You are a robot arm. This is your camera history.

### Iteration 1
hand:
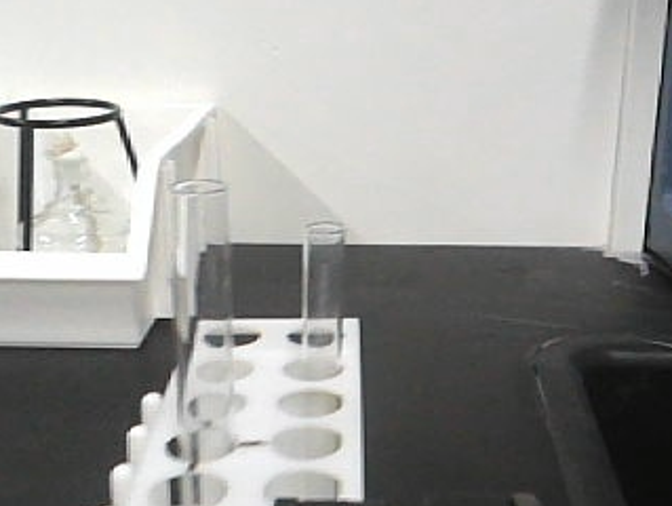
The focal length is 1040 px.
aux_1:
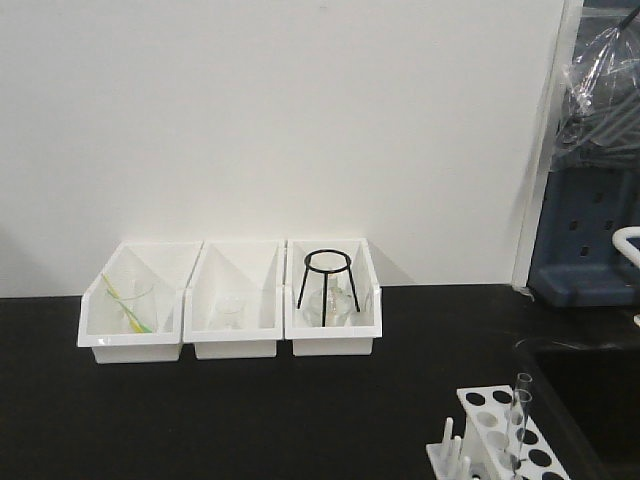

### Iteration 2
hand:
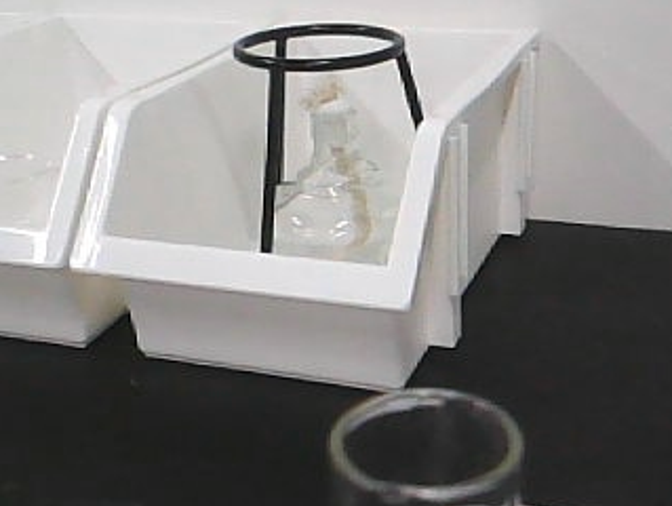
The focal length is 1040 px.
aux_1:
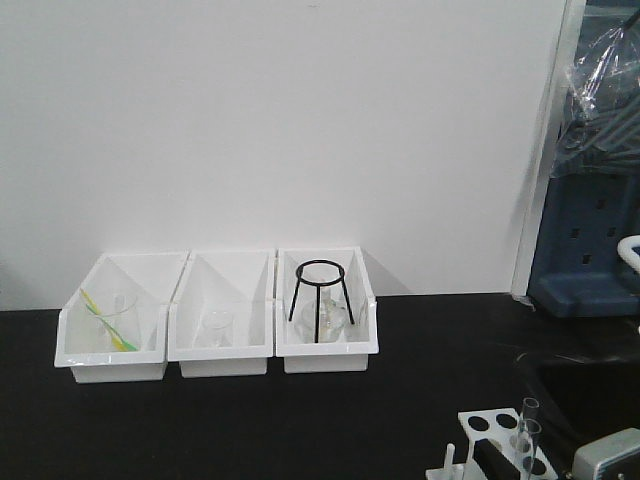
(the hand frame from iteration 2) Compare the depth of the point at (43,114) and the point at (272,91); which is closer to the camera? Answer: the point at (272,91)
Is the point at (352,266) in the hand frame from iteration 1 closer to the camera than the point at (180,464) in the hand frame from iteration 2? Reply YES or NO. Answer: NO
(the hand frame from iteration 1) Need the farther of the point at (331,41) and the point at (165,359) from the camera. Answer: the point at (331,41)
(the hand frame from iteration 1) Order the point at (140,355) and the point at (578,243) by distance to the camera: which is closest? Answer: the point at (140,355)
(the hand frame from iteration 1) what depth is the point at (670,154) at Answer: 0.762 metres
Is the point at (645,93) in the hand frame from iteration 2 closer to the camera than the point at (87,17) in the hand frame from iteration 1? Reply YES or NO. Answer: YES
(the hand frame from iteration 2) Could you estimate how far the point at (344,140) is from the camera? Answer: 0.500 metres
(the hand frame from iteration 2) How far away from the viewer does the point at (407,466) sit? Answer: 0.122 metres
